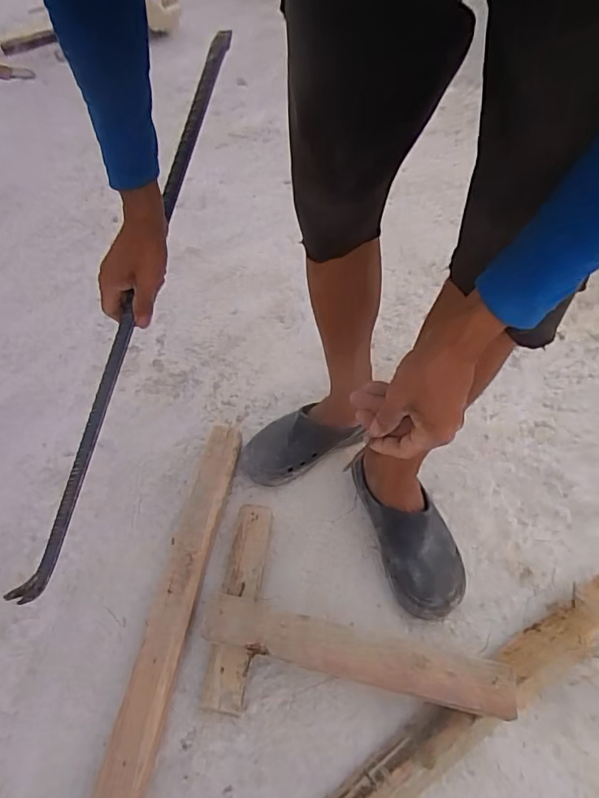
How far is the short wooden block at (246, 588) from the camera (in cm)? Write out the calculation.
Edge pixels: (260, 505), (221, 714)
Actual span ≈ 31.3 cm
Span in the image = √((260 − 221)² + (714 − 505)²) = 213 px
Focal length ≈ 500 px
Depth = focal length × actual span ÷ span in the image = 500 × 31.3 ÷ 213 = 73.5 cm
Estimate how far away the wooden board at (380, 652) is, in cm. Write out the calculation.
Edge pixels: (206, 614), (517, 697)
Actual span ≈ 41.2 cm
Span in the image = √((517 − 206)² + (697 − 614)²) = 322 px
Depth = focal length × actual span ÷ span in the image = 500 × 41.2 ÷ 322 = 64.0 cm
